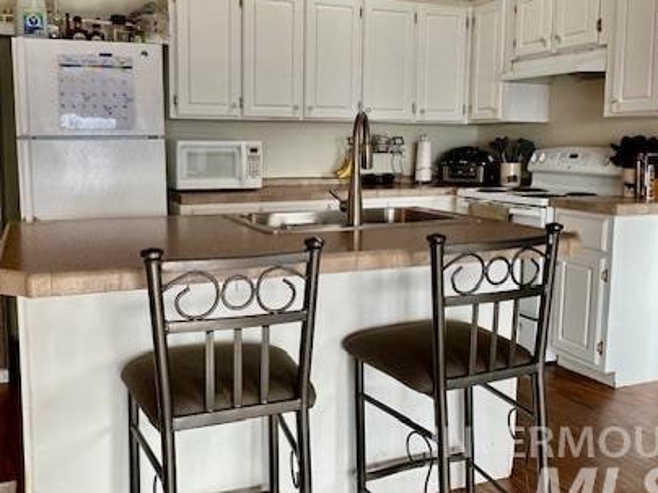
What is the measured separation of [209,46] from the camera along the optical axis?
147 inches

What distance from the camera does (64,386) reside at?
1.74 meters

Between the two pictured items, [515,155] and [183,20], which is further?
[515,155]

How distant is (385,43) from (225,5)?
1037 millimetres

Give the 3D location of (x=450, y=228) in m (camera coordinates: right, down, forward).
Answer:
(0.39, -0.06, 2.22)

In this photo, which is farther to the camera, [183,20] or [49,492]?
[183,20]

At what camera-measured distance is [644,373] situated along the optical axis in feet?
11.3

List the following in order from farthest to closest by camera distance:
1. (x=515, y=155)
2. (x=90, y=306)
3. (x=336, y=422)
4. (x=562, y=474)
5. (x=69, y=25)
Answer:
1. (x=515, y=155)
2. (x=69, y=25)
3. (x=562, y=474)
4. (x=336, y=422)
5. (x=90, y=306)

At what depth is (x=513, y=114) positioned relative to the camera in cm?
426

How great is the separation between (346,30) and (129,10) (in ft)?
4.20

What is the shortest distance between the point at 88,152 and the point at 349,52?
67.6 inches

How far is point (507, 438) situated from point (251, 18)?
2.64m

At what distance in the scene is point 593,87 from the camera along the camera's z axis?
396 cm

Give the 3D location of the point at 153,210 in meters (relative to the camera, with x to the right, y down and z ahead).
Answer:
(-0.90, -0.18, 3.41)

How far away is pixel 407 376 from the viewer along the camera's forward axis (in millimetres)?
1766

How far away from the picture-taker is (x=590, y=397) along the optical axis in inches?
127

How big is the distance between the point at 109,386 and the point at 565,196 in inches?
106

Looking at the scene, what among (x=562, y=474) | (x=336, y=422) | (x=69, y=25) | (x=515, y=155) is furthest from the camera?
(x=515, y=155)

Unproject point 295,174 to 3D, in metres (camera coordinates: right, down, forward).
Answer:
(-0.22, -0.47, 4.45)

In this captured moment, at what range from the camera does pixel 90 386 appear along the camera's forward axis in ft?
5.79

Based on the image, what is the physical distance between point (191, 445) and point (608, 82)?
2789 millimetres

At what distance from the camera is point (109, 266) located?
5.04 ft

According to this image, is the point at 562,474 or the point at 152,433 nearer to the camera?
the point at 152,433
